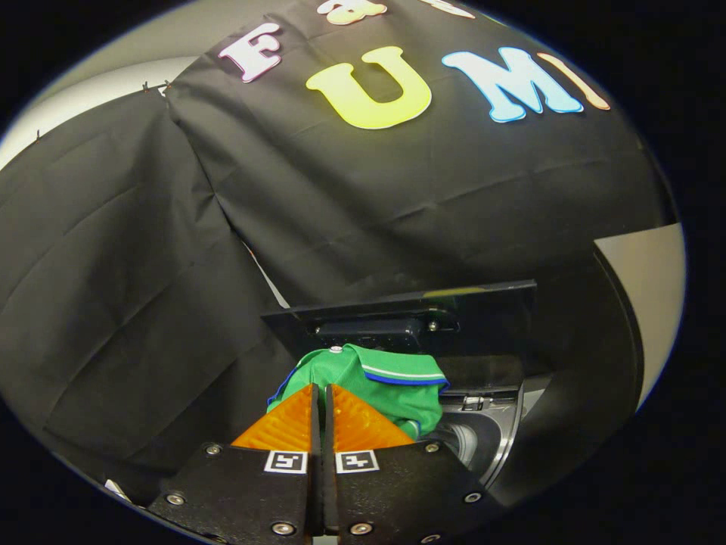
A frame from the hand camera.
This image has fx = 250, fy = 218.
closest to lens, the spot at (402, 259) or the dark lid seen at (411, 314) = dark lid seen at (411, 314)
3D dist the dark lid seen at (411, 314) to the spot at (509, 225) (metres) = 0.553
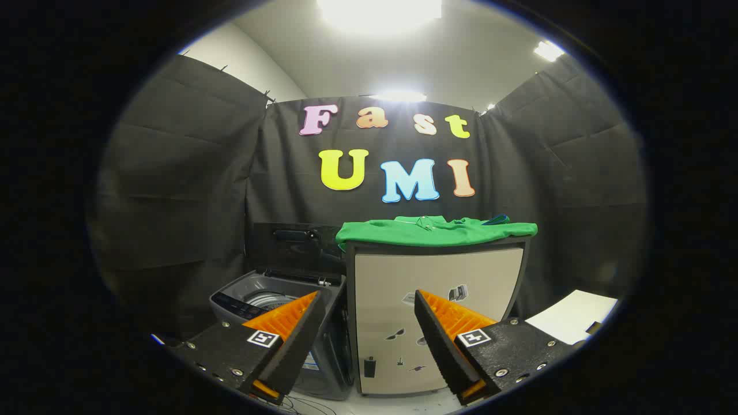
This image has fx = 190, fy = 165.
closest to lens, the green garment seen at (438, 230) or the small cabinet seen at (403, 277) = small cabinet
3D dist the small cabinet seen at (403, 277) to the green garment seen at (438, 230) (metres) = 0.163
